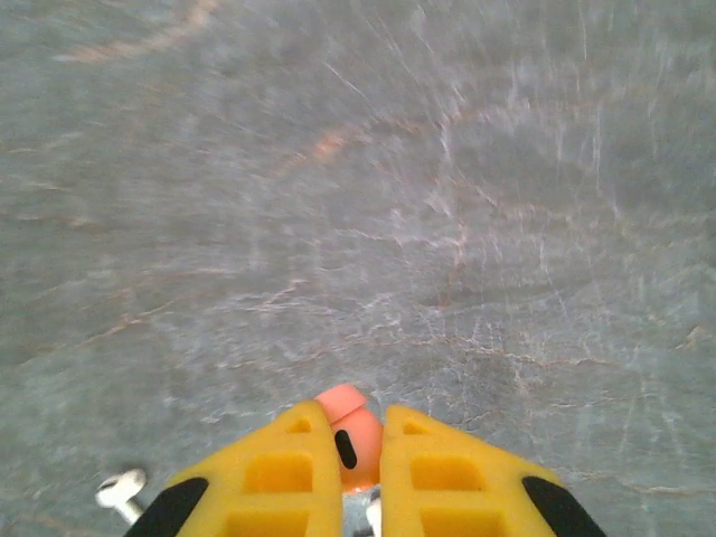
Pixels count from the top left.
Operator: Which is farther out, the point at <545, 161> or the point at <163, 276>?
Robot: The point at <163, 276> is further.
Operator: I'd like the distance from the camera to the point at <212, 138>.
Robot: 24.4 centimetres or so.
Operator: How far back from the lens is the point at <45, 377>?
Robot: I'd say 26.3 centimetres.
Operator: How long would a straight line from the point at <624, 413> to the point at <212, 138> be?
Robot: Best guess: 25.0 centimetres.
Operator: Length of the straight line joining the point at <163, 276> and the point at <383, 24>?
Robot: Straight line: 18.2 centimetres.
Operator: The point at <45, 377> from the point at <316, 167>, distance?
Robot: My estimate is 20.9 centimetres.
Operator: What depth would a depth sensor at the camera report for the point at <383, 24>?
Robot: Close to 22.5 centimetres.
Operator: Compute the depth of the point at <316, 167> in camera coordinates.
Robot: I'd estimate 23.0 centimetres.
